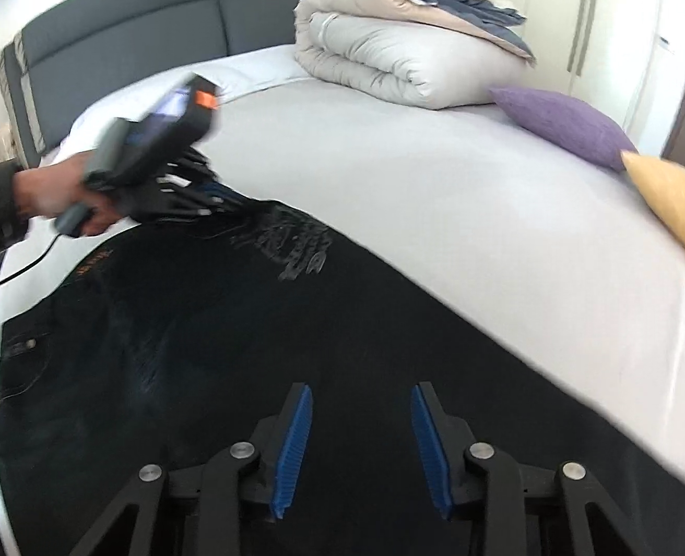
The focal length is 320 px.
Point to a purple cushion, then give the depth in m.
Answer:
[568,125], 0.558 m

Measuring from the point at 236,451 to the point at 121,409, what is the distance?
0.168m

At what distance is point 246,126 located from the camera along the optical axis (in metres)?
0.618

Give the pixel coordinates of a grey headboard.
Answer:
[177,13]

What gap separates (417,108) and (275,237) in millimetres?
609

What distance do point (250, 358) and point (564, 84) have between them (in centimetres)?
240.1

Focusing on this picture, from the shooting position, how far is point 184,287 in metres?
0.252

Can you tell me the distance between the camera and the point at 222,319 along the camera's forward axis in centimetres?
23.3

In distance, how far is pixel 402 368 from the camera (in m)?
0.204

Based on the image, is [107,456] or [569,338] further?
[569,338]

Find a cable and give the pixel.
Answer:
(31,264)

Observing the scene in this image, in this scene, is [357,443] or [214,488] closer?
[214,488]

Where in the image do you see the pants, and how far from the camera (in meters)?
[255, 342], 0.219 meters

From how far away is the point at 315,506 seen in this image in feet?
0.464

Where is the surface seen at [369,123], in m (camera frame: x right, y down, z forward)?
(0.050, -0.315, 0.597)

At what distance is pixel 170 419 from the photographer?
0.166m

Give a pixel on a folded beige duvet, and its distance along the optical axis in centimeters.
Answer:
(412, 50), 60.9 centimeters

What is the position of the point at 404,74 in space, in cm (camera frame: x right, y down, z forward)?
(13.9, -48.8, 64.3)

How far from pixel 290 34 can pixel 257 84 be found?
21.23 inches

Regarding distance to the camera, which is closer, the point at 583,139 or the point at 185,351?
the point at 185,351

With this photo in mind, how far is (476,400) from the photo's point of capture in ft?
0.608

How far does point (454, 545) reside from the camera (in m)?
0.116
